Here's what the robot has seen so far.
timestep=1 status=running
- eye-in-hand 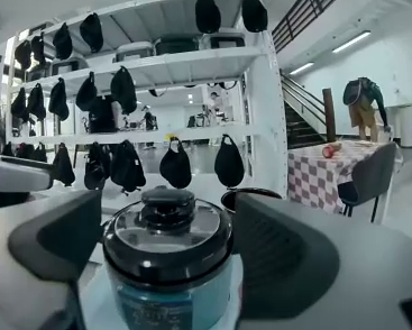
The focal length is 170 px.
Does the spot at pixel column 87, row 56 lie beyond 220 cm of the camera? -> no
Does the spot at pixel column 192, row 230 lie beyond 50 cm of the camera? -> no
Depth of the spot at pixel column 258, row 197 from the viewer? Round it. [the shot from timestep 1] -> 9 cm
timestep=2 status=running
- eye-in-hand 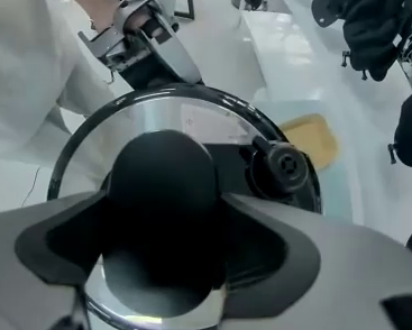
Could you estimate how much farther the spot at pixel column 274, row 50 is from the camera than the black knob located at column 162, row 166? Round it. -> 89 cm
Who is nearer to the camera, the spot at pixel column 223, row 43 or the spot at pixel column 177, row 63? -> the spot at pixel column 177, row 63
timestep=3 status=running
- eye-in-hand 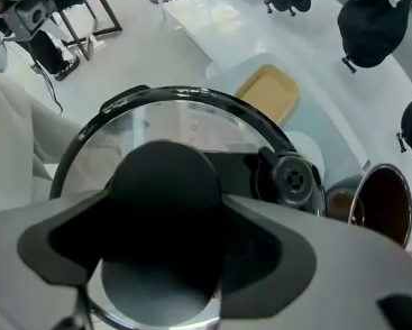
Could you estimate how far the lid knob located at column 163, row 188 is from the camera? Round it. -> 10 cm
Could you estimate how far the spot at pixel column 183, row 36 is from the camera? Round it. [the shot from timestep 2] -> 114 cm
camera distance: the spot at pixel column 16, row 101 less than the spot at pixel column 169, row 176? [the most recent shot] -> no
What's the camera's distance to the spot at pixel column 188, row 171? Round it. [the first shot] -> 85 cm
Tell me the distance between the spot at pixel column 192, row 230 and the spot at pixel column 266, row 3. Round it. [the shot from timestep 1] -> 534 cm
